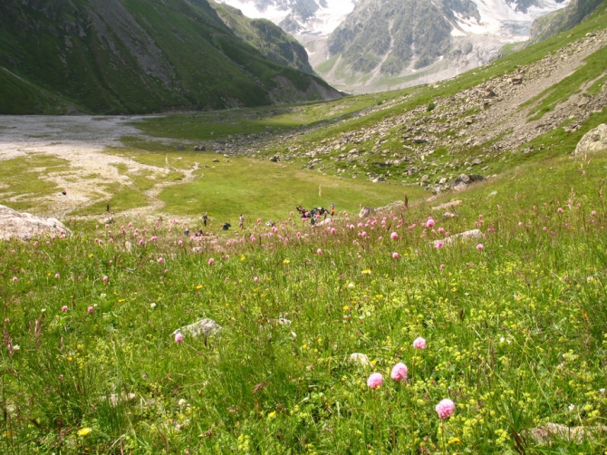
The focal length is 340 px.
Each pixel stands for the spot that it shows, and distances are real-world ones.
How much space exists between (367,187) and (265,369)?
56.5 metres

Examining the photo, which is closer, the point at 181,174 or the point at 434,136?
the point at 181,174

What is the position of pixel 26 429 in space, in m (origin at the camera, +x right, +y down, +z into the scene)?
(-2.51, 1.83, 3.11)

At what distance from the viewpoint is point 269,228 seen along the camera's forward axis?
11.9m

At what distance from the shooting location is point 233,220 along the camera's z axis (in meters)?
42.8

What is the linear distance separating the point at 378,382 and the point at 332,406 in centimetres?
96

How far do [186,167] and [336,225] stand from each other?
6264 centimetres

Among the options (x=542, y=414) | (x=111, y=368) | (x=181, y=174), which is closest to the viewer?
(x=542, y=414)

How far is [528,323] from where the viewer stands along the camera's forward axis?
3754 millimetres

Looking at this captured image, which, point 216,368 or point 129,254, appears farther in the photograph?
point 129,254

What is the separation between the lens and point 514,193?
69.1 feet

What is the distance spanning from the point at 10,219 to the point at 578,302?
2172 cm

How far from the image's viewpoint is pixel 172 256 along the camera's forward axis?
29.4 feet

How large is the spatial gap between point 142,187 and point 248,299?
55.1m

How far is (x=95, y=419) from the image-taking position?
128 inches

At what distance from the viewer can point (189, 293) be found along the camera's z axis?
21.6ft

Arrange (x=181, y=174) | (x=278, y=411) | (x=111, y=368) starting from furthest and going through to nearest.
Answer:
(x=181, y=174) → (x=111, y=368) → (x=278, y=411)

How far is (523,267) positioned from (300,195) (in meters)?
48.8

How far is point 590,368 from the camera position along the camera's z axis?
9.53 feet

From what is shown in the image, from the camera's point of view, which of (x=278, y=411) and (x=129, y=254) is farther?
(x=129, y=254)

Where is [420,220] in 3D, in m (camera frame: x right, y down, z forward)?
(4.52, -0.26, 13.19)

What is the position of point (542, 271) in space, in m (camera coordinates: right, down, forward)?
(3.36, 0.62, 4.82)

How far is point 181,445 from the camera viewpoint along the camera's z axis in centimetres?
295
